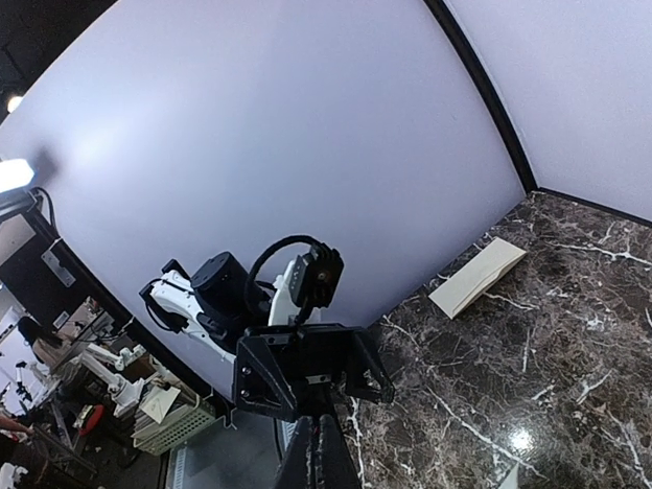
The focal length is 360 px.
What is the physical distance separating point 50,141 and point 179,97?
12.10 inches

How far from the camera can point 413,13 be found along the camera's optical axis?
68.2 cm

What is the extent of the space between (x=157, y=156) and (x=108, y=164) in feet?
0.367

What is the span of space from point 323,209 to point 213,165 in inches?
9.87

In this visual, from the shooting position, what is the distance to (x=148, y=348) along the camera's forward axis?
762 millimetres

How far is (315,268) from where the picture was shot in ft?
0.961

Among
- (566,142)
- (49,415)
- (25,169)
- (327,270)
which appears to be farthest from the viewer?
(49,415)

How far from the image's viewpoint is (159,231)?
704 mm

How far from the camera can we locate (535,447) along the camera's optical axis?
0.378 m

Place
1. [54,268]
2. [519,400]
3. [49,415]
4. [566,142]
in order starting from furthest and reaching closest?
[49,415]
[54,268]
[566,142]
[519,400]

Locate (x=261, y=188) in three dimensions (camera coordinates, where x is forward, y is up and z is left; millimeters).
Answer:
(729, 116, 133)

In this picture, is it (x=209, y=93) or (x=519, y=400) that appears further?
(x=209, y=93)

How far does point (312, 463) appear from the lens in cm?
7.1

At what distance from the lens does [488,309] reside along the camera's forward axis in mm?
639

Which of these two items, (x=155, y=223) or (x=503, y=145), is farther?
(x=503, y=145)

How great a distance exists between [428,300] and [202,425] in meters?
0.680

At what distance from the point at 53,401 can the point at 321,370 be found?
370.1 cm

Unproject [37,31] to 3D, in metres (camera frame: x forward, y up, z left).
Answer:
(1.941, 1.802, 2.404)

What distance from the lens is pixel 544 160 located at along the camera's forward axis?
74.8 cm

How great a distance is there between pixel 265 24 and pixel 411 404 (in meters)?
0.779

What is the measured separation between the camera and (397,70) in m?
0.716

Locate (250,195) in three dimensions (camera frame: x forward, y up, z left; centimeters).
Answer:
(72.8, 10.1, 15.7)
